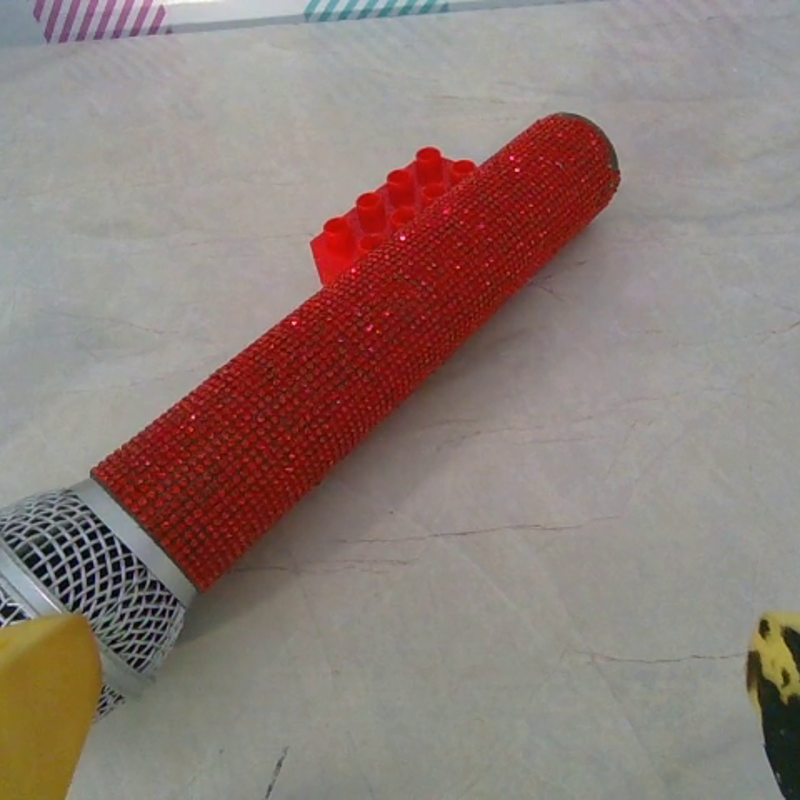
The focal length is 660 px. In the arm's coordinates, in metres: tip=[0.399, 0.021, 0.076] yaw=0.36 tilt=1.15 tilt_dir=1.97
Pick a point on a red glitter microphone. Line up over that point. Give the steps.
Red glitter microphone: pixel (370, 359)
Where the gripper would land: (449, 749)
Gap right in the image: about -0.015 m
Gap up in the image: about 0.084 m
Image right, in the arm's axes = (cos(yaw), sin(yaw)) = (cos(0.36), sin(0.36)) = (0.936, 0.352)
Image up, in the arm's axes = (-sin(yaw), cos(yaw)) = (-0.352, 0.936)
Move = gap right * image right + gap up * image up = -0.015 * (0.936, 0.352) + 0.084 * (-0.352, 0.936) = (-0.044, 0.073) m
Target = tip + move = (0.399, 0.021) + (-0.044, 0.073) = (0.355, 0.094) m
Length of the move = sqrt((-0.044)^2 + 0.073^2) = 0.085 m
Already lined up (within 0.02 m)? 0.085 >= 0.02, so no
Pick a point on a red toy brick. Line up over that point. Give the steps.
Red toy brick: pixel (387, 209)
Where the gripper would land: (449, 749)
Gap right in the image: about -0.015 m
Gap up in the image: about 0.167 m
Image right, in the arm's axes = (cos(yaw), sin(yaw)) = (cos(0.36), sin(0.36)) = (0.936, 0.352)
Image up, in the arm's axes = (-sin(yaw), cos(yaw)) = (-0.352, 0.936)
Move = gap right * image right + gap up * image up = -0.015 * (0.936, 0.352) + 0.167 * (-0.352, 0.936) = (-0.073, 0.151) m
Target = tip + move = (0.399, 0.021) + (-0.073, 0.151) = (0.326, 0.172) m
Length of the move = sqrt((-0.073)^2 + 0.151^2) = 0.168 m
Already lined up (within 0.02 m)? 0.168 >= 0.02, so no
